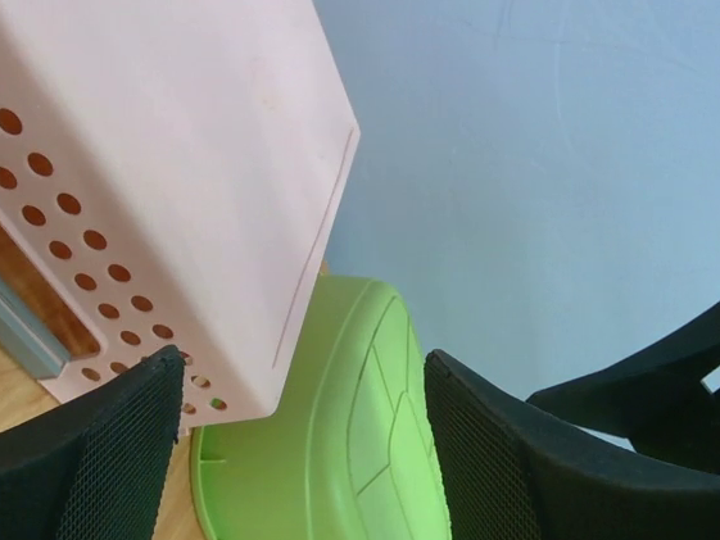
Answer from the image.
> For this photo, is pixel [339, 300] or pixel [519, 184] closer to the camera?
pixel [339, 300]
> How much greater is the camera distance to pixel [521, 203] than to pixel [127, 39], in cm?
37.0
> By how much does the camera's distance to pixel [629, 77] exceed its distance to pixel [279, 339], in cm?
24.1
> What's the depth of pixel [517, 208] in this frame, in cm?
55.1
> Find the real distance, not the image one, between pixel [279, 339] and pixel [629, 77]. Report lengths in cm.
40.1
> Give an estimate of the distance between pixel [521, 203] and pixel [127, 39]. Report lengths in cm.
43.6
> Tell me how far it is between pixel [517, 208] and pixel [339, 300]. Report lengths in cm.
23.1
